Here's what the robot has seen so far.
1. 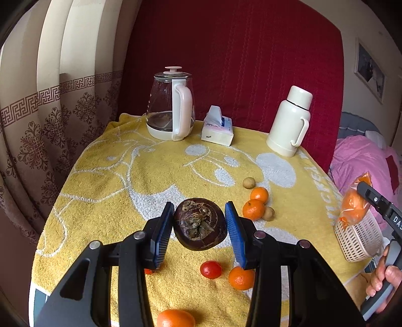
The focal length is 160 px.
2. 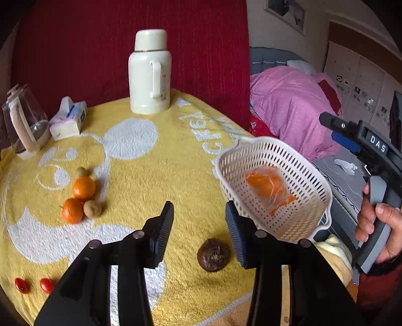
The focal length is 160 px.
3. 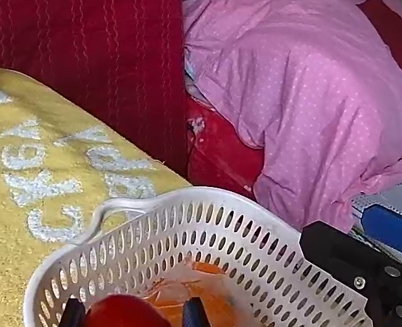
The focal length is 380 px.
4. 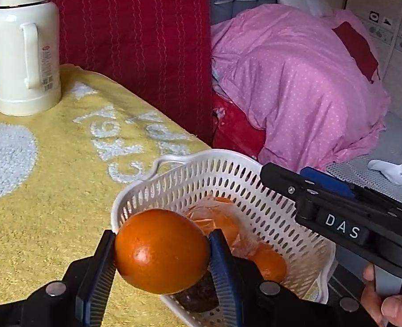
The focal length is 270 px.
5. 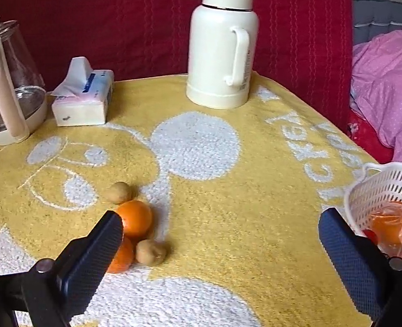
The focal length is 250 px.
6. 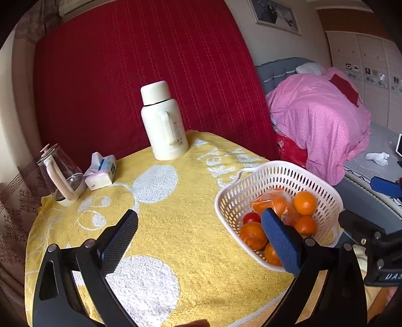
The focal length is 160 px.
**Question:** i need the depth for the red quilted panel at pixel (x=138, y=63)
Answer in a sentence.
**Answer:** The distance from the camera to the red quilted panel at pixel (x=138, y=63) is 79 cm.

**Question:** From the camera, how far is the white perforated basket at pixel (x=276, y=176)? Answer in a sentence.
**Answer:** The camera sees the white perforated basket at pixel (x=276, y=176) at a depth of 26 cm.

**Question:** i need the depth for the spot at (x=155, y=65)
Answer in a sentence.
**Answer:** The distance between the camera and the spot at (x=155, y=65) comes out to 83 cm.

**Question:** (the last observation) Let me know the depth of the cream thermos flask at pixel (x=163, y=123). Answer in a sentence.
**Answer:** The distance between the lens and the cream thermos flask at pixel (x=163, y=123) is 40 cm.

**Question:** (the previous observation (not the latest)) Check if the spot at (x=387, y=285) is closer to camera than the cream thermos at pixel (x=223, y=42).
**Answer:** Yep.

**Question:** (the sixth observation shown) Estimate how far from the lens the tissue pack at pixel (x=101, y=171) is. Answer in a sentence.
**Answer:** From the lens, the tissue pack at pixel (x=101, y=171) is about 41 cm away.

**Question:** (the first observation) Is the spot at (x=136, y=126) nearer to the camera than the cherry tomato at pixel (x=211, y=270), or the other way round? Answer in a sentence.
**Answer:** The nearer to the camera, of the cherry tomato at pixel (x=211, y=270) and the spot at (x=136, y=126), is the cherry tomato at pixel (x=211, y=270).

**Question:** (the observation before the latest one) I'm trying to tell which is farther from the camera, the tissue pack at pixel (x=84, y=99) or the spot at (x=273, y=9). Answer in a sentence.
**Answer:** Of the tissue pack at pixel (x=84, y=99) and the spot at (x=273, y=9), the one with the larger depth is the spot at (x=273, y=9).

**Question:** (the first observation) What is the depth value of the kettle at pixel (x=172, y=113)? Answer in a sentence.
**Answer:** The distance between the lens and the kettle at pixel (x=172, y=113) is 38 cm.

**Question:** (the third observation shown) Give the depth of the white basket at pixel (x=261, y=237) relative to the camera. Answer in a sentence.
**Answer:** The range from the camera to the white basket at pixel (x=261, y=237) is 24 cm.

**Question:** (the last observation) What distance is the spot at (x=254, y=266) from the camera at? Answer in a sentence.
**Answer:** The estimated depth of the spot at (x=254, y=266) from the camera is 18 cm.

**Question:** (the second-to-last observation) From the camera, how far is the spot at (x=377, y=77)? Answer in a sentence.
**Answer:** The camera is separated from the spot at (x=377, y=77) by 106 cm.

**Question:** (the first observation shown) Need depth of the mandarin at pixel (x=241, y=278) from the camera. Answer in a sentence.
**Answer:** The camera sees the mandarin at pixel (x=241, y=278) at a depth of 15 cm.

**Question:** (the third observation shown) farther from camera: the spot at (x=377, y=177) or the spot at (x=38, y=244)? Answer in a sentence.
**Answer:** Comparing the spot at (x=38, y=244) and the spot at (x=377, y=177), the more distant object is the spot at (x=377, y=177).

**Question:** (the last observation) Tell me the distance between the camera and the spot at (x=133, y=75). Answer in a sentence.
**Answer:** Measured from the camera, the spot at (x=133, y=75) is 80 cm away.

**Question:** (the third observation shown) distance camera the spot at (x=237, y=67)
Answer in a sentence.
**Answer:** The spot at (x=237, y=67) has a depth from the camera of 123 cm.

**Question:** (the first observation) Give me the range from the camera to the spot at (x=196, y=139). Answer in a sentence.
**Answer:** The camera sees the spot at (x=196, y=139) at a depth of 46 cm.

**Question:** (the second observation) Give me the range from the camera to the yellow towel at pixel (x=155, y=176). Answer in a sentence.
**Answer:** From where the picture was taken, the yellow towel at pixel (x=155, y=176) is about 26 cm away.

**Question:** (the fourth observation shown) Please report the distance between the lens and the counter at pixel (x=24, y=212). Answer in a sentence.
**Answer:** Relative to the camera, the counter at pixel (x=24, y=212) sits at a depth of 24 cm.

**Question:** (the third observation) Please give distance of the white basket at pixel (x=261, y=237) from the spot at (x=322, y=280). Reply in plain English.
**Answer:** Straight-line distance, the white basket at pixel (x=261, y=237) to the spot at (x=322, y=280): 5 cm.

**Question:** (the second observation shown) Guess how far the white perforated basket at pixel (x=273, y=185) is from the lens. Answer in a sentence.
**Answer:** The distance between the camera and the white perforated basket at pixel (x=273, y=185) comes out to 21 cm.

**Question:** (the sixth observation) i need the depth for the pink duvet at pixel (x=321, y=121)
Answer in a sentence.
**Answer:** The distance between the camera and the pink duvet at pixel (x=321, y=121) comes out to 75 cm.

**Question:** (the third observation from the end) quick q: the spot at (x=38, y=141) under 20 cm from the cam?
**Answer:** Nope.

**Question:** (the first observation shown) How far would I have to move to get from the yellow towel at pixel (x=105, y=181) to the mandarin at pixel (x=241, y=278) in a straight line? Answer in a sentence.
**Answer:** The vector from the yellow towel at pixel (x=105, y=181) to the mandarin at pixel (x=241, y=278) has a length of 29 cm.

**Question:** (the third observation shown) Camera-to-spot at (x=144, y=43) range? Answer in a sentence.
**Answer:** The spot at (x=144, y=43) appears at a camera distance of 111 cm.

